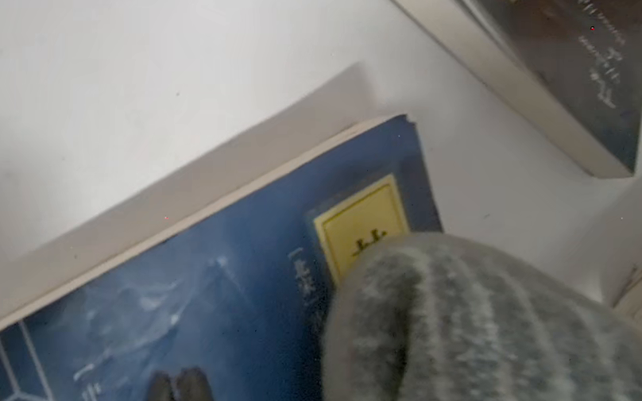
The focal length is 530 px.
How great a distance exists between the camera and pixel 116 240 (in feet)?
0.42

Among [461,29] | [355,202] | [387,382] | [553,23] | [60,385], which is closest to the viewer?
[60,385]

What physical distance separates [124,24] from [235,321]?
7.7cm

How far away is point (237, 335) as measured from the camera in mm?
139

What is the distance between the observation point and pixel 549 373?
0.12 m

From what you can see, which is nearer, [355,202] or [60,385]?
[60,385]

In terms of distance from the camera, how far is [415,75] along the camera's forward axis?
0.655 feet

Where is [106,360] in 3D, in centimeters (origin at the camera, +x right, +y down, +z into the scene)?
(-4.9, 3.4, 12.1)

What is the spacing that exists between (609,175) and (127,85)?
0.674ft

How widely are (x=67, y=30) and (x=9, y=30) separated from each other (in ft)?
0.05

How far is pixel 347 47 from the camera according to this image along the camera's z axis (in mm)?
180

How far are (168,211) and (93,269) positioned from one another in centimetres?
2.4

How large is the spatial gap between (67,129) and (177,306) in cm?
4.8

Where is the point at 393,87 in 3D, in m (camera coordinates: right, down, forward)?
(0.023, -0.037, 0.193)

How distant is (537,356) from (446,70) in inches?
4.42

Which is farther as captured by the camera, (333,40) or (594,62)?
(594,62)

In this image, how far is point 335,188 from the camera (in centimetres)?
15.5

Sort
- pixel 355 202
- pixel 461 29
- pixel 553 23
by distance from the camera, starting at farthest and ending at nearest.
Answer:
pixel 553 23 → pixel 461 29 → pixel 355 202

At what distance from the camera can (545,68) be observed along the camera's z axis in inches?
8.52

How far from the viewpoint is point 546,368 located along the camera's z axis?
0.12 meters

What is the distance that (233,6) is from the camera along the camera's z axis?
0.15 meters

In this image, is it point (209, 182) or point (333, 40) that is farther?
point (333, 40)

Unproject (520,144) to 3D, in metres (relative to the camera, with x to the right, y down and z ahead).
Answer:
(0.072, -0.023, 0.234)
